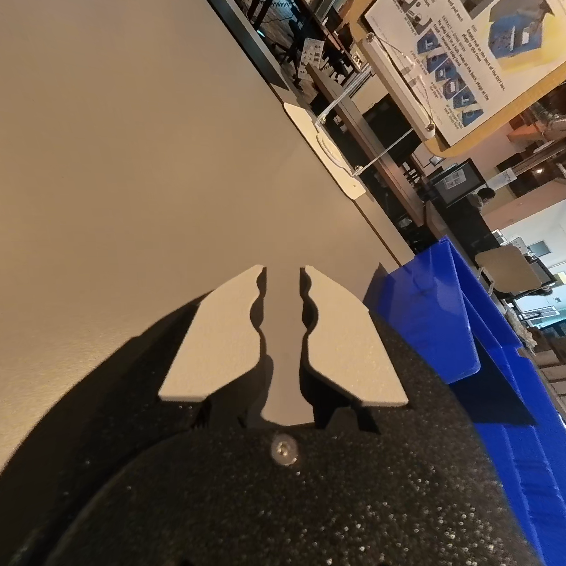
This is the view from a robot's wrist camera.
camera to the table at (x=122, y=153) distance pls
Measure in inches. Roughly 6.6 in from the viewpoint.
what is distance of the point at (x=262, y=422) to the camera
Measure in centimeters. That's 14.6 cm.
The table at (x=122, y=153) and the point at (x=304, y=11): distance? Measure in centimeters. Roughly 452.8 cm.
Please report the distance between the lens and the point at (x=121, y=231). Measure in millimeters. Around 141 mm.
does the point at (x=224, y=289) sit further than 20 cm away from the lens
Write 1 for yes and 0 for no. 0
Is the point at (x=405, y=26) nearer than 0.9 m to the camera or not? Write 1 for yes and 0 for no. 1
